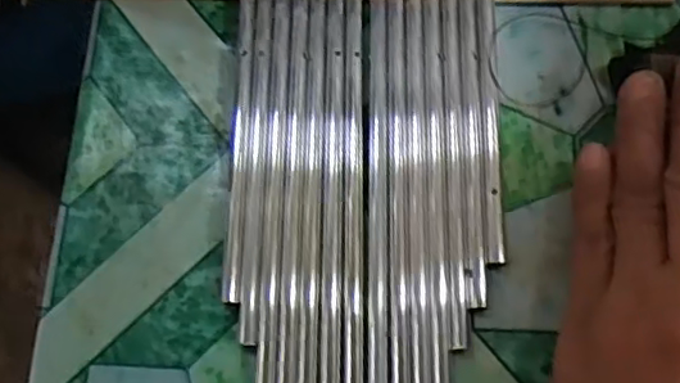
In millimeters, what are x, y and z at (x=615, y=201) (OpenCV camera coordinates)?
(87, 3, 239)

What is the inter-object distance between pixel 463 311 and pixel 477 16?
107mm

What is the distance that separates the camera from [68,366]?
248 millimetres

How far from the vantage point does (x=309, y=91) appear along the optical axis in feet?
0.890

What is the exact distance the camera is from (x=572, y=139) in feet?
0.875

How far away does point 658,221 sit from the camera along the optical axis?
223 millimetres

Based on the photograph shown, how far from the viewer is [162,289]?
257 millimetres

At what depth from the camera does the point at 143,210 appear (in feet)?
0.874

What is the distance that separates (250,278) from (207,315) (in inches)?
0.77

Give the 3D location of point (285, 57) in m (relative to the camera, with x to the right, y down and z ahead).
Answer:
(-0.020, -0.048, 0.276)

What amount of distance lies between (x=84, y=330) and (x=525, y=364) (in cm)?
14.4

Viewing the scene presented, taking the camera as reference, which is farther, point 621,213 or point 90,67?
point 90,67

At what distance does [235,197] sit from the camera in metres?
0.261

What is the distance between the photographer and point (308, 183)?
0.261 metres

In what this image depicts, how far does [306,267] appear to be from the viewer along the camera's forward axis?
0.830ft

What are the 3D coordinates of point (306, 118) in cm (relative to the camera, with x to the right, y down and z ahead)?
(-1.2, -2.5, 26.8)

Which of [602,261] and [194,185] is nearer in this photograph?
[602,261]

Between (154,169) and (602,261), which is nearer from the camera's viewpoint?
(602,261)

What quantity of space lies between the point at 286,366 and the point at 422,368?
0.043 m

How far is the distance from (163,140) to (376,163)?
77 millimetres

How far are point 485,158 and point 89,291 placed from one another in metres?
0.140
